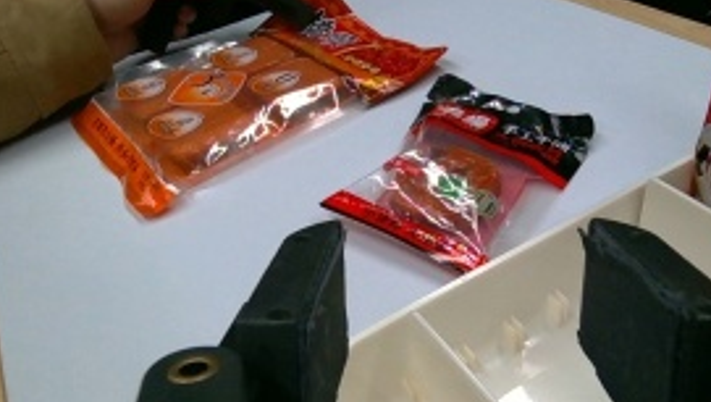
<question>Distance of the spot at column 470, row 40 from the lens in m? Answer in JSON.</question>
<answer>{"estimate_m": 0.491}</answer>
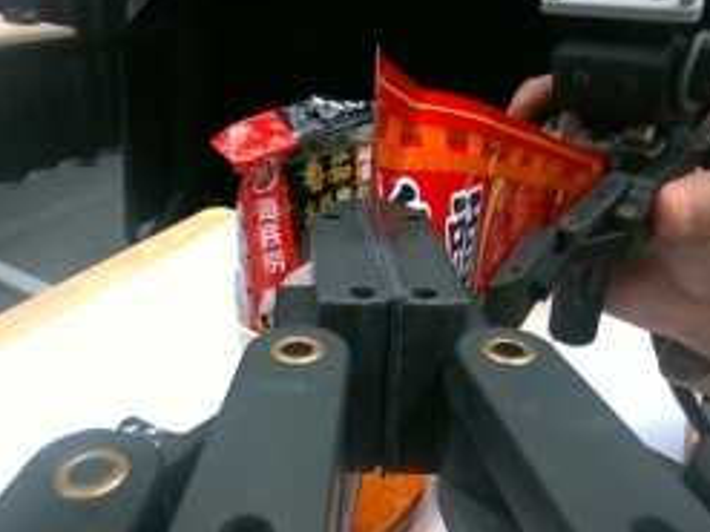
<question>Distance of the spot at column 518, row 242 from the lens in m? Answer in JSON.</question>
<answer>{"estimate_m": 0.214}</answer>
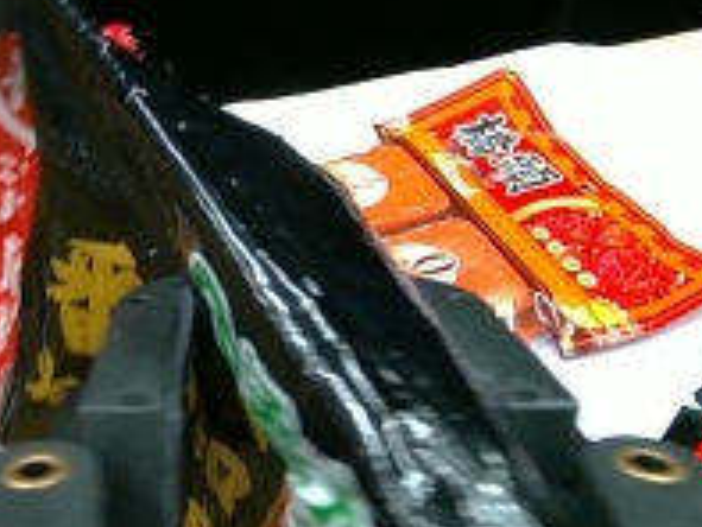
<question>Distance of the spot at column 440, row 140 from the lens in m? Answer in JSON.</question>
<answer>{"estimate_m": 0.445}</answer>
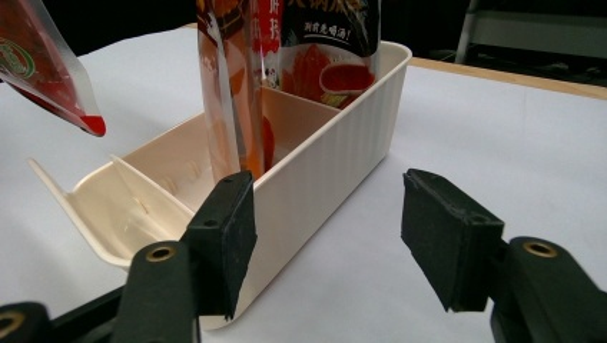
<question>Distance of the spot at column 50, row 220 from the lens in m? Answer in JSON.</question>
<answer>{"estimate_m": 0.258}</answer>
